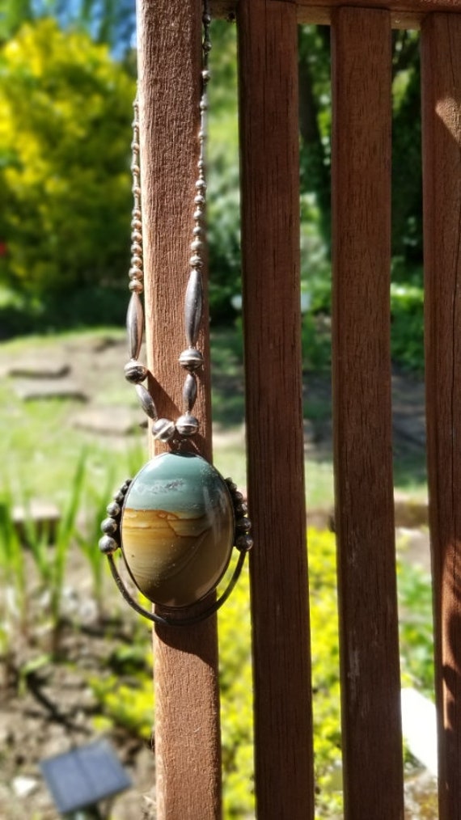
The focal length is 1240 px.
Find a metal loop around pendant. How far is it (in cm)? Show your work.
Pixel: (176, 620)
Endpoints: (125, 600), (229, 595)
Size in pixels = √((229 − 125)² + (600 − 595)²) = 104 px
Physical size ≈ 3.7 cm
Distance from the camera = focal length × physical size ÷ size in pixels = 1240 × 3.7 ÷ 104 = 44.1 cm
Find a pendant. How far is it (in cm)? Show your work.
Pixel: (176, 533)
Endpoints: (165, 622), (186, 453)
Size in pixels = √((186 − 165)² + (622 − 453)²) = 170 px
Physical size ≈ 6.0 cm
Distance from the camera = focal length × physical size ÷ size in pixels = 1240 × 6.0 ÷ 170 = 43.8 cm
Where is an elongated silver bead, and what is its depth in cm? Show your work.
Pixel: (193, 306)
Endpoints: (191, 347), (195, 270)
Size in pixels = √((195 − 191)² + (347 − 270)²) = 77 px
Physical size ≈ 2.8 cm
Distance from the camera = focal length × physical size ÷ size in pixels = 1240 × 2.8 ÷ 77 = 45.1 cm
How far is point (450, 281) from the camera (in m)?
0.480
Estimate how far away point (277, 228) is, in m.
0.458
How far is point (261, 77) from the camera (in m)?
0.453
